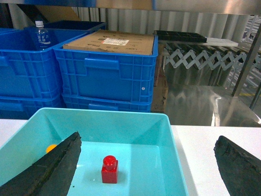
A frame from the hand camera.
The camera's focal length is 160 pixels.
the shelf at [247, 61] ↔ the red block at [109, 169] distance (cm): 125
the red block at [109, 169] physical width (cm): 3
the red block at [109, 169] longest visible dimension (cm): 6
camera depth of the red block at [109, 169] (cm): 32
